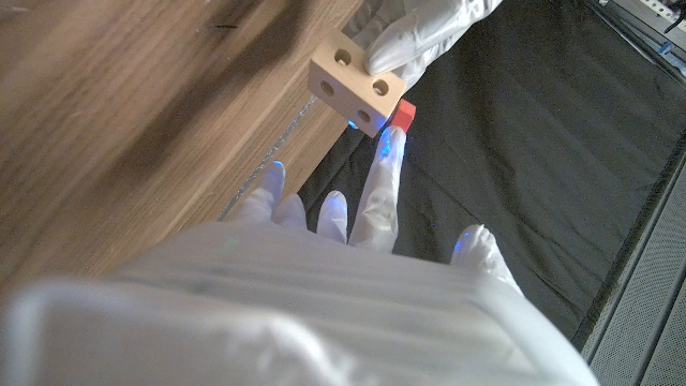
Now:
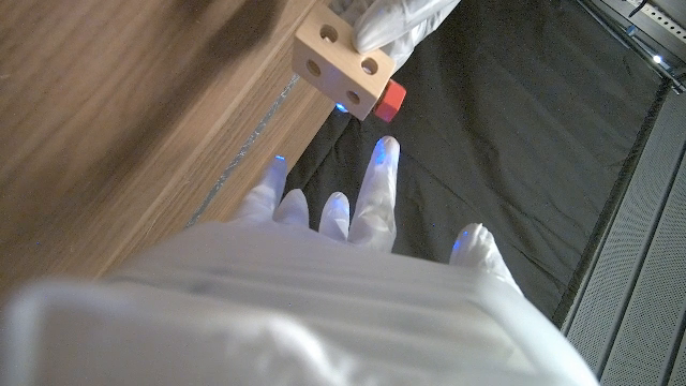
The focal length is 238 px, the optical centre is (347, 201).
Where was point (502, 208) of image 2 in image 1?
[517, 228]
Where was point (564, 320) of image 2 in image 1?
[583, 348]
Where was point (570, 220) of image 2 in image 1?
[591, 244]
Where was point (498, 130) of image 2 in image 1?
[515, 149]
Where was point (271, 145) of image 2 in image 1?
[288, 158]
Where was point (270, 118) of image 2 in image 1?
[288, 134]
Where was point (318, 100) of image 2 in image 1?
[333, 118]
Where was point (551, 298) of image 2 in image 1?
[567, 324]
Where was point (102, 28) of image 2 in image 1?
[152, 70]
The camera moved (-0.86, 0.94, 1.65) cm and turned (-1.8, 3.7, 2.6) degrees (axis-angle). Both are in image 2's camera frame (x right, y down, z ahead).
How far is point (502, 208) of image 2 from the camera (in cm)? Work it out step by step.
In image 1: (517, 228)
Lens distortion: small
Without the rotation = (517, 228) rotated by (1.8, -3.7, -2.6) degrees = (495, 212)
Disparity in x = 495 - 502 = -7 px, too small to triangulate
Depth by eye ~ 66.4 cm
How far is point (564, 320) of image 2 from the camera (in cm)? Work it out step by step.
In image 1: (583, 348)
Lens distortion: small, but non-square pixels can throw off triangulation
Depth by eye ~ 65.1 cm
